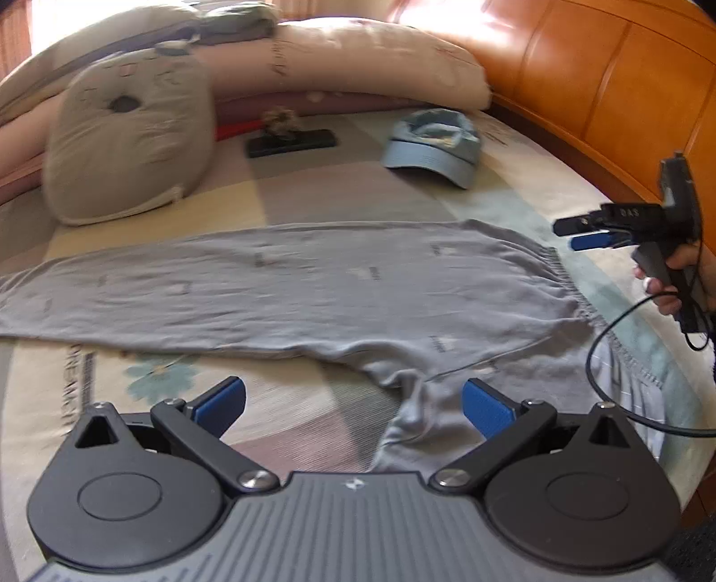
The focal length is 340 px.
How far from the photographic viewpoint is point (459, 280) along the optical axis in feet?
1.149

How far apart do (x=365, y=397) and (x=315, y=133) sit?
1.640 feet

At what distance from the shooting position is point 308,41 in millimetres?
560

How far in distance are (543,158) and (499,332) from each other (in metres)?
0.576

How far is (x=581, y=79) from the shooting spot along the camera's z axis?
57.0cm

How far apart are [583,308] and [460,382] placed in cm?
20.1

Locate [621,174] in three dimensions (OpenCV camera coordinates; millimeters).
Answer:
(592, -268, 546)

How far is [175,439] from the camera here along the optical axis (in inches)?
2.76

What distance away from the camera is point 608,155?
578 mm

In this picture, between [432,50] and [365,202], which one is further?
[432,50]

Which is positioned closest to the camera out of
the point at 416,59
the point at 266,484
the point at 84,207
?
the point at 266,484

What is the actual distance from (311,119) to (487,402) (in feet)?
2.256

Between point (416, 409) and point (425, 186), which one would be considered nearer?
point (416, 409)

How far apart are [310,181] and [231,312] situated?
24.7 cm

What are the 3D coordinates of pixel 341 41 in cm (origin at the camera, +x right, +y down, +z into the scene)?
(-3.5, -54.9, 58.8)

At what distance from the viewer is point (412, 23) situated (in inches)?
42.30

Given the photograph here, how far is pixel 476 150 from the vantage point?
21.26 inches

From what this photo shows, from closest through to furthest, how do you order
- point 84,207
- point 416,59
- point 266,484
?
point 266,484 < point 84,207 < point 416,59

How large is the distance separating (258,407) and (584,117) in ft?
2.957

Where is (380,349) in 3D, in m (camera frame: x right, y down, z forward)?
(0.018, 0.047, 0.269)

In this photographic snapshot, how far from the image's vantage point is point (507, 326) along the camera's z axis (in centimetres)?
30.9

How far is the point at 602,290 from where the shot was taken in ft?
1.194

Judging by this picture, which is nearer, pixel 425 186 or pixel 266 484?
pixel 266 484
